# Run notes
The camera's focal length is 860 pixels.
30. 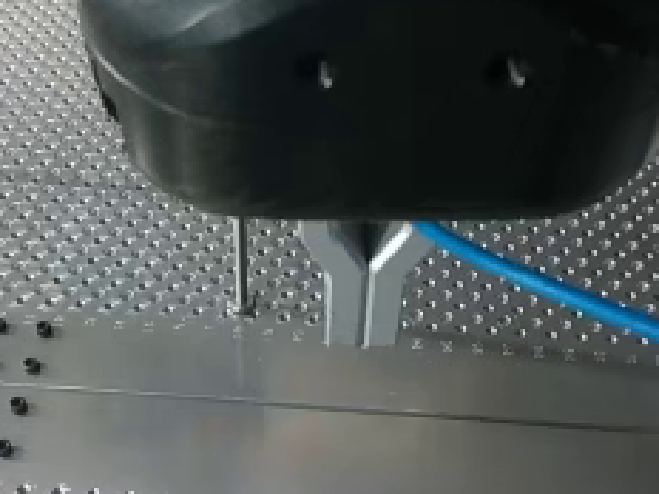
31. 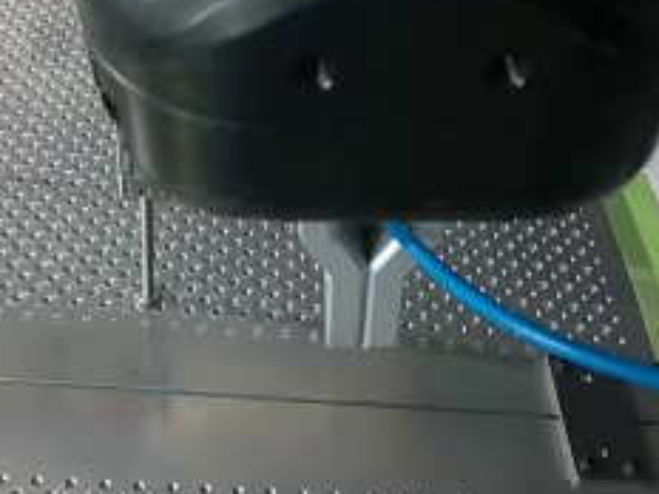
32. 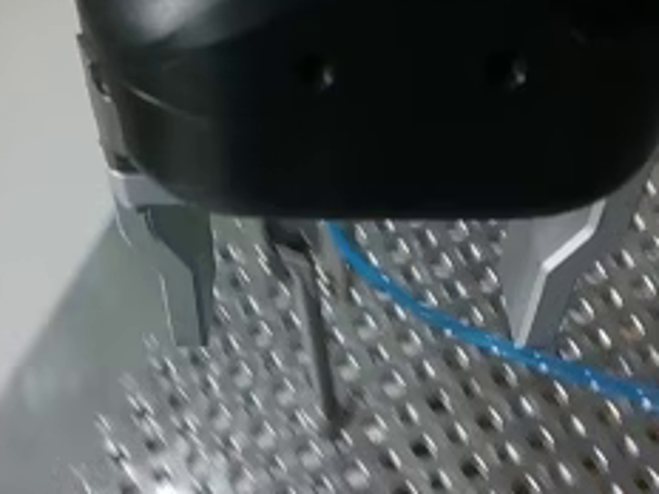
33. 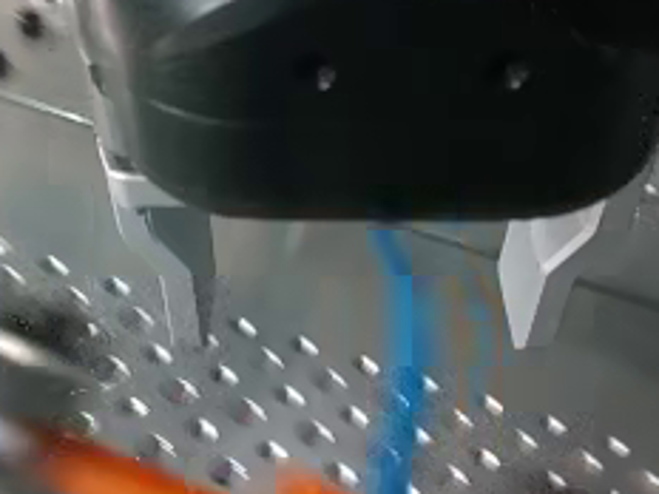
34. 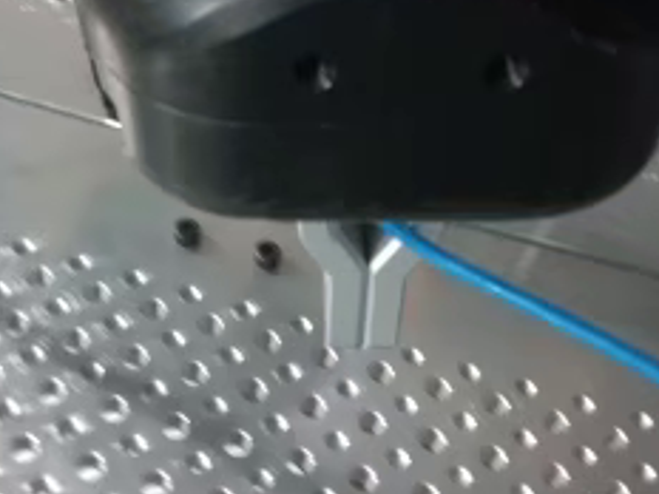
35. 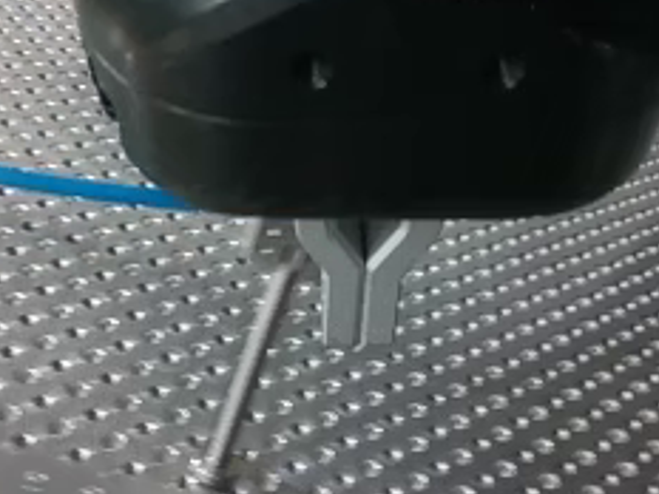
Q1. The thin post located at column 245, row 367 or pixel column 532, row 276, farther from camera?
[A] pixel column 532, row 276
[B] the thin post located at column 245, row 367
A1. A

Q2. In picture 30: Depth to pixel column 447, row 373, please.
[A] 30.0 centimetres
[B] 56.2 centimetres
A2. B

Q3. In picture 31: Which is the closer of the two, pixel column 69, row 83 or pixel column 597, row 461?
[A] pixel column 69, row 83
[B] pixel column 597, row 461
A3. B

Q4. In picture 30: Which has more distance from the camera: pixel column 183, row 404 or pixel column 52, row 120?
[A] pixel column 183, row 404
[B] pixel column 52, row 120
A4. B

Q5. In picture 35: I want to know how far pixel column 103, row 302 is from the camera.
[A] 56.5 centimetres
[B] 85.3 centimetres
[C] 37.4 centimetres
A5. C

